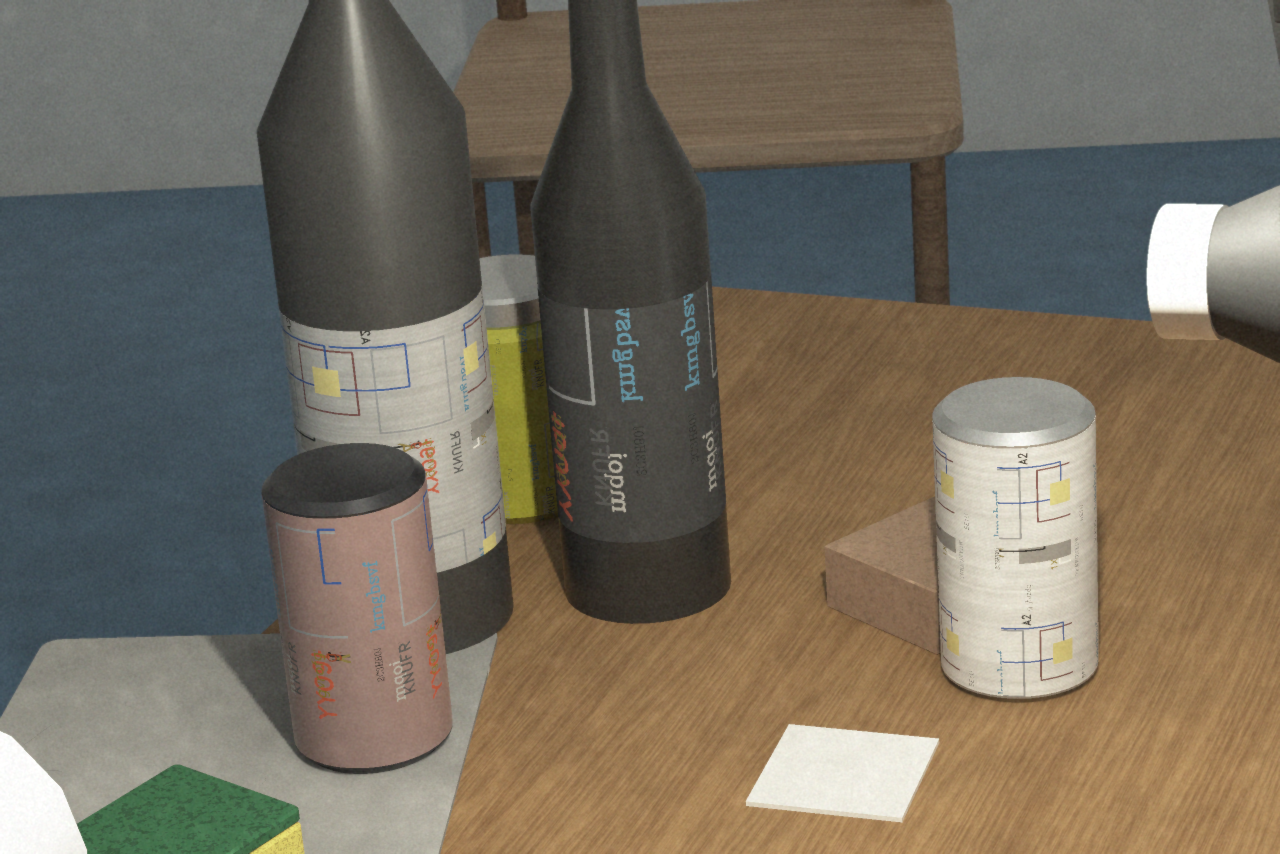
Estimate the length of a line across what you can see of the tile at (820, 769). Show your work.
True size ≈ 6.3 cm
Edge pixels: (766, 764), (921, 780)
Apparent size = √((921 − 766)² + (780 − 764)²) = 156 px
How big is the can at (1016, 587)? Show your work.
True size ≈ 13.4 cm
Edge pixels: (1013, 377), (1018, 702)
Apparent size = √((1018 − 1013)² + (702 − 377)²) = 325 px
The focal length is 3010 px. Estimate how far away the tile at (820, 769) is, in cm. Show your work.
Distance = focal length × true size ÷ apparent size = 3010 × 6.3 ÷ 156 = 121.6 cm
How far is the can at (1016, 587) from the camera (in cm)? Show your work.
Distance = focal length × true size ÷ apparent size = 3010 × 13.4 ÷ 325 = 124.1 cm
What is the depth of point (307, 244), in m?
1.250
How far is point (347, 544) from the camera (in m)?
1.184
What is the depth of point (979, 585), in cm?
123.0
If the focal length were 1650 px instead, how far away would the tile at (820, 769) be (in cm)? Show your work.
Distance = focal length × true size ÷ apparent size = 1650 × 6.3 ÷ 156 = 66.6 cm
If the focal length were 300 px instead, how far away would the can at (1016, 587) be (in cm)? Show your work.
Distance = focal length × true size ÷ apparent size = 300 × 13.4 ÷ 325 = 12.4 cm
